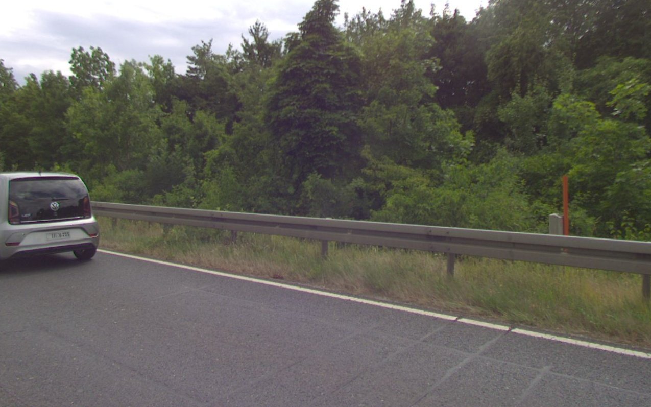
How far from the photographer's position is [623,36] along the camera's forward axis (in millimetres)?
23896

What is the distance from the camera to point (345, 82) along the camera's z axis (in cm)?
1220

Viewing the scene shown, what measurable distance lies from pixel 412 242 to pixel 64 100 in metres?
32.8

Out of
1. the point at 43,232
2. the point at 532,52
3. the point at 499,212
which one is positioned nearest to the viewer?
the point at 43,232

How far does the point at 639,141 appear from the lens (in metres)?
10.5

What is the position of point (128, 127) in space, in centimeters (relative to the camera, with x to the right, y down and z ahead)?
(-705, -262, 1759)

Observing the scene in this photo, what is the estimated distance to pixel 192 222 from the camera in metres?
8.97

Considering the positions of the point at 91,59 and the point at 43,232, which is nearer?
the point at 43,232

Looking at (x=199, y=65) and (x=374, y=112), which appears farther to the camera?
(x=199, y=65)

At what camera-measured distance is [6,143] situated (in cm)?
3570

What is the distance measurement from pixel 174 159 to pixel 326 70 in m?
6.65

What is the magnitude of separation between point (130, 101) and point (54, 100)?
1995 centimetres

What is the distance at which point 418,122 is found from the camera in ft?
39.6

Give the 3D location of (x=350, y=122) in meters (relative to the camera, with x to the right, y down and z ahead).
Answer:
(0.57, -1.85, 11.88)

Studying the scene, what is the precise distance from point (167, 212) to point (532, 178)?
8256 millimetres

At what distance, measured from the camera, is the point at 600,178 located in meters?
10.7

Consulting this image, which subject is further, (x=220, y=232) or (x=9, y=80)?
(x=9, y=80)

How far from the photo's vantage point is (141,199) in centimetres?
718

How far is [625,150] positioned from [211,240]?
8.72m

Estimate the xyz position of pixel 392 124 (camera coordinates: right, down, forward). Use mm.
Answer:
(1618, -1880, 12584)

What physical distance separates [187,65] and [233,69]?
3019mm

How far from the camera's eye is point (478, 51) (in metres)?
23.9

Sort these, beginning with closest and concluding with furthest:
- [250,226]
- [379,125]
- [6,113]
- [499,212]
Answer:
[250,226] → [499,212] → [379,125] → [6,113]
